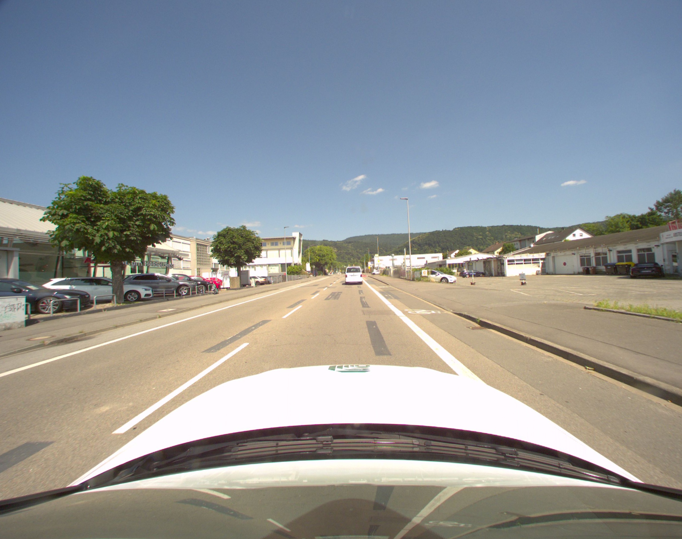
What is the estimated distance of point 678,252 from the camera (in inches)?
845

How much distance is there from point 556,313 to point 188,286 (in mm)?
20920

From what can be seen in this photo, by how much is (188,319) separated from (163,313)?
3083 mm

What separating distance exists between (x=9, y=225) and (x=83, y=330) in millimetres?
14669

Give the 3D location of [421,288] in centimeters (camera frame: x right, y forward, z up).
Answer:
(564, 1897, -147)

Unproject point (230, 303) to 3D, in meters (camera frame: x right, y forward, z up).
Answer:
(-6.47, 14.32, -1.99)

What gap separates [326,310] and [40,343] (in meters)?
8.04

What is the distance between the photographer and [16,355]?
5987 mm

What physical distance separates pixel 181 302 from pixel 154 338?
10320mm

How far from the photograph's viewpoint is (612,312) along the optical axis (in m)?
6.35

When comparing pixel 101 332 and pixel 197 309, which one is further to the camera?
pixel 197 309

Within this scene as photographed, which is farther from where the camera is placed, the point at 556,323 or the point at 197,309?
the point at 197,309

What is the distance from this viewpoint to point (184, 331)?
7225 millimetres

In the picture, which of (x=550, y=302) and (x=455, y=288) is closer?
(x=550, y=302)

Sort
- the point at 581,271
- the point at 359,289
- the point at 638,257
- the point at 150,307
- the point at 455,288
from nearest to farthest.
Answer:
the point at 150,307 < the point at 455,288 < the point at 359,289 < the point at 638,257 < the point at 581,271

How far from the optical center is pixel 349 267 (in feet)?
88.7

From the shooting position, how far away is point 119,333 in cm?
783

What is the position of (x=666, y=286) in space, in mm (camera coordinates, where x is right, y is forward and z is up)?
(18226, 14492, -1025)

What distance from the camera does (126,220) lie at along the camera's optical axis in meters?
12.7

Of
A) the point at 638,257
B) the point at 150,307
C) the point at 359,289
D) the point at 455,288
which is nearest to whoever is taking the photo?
the point at 150,307

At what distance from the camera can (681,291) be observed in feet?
39.8

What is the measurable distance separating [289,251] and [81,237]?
59.0 metres

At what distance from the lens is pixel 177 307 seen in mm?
13436
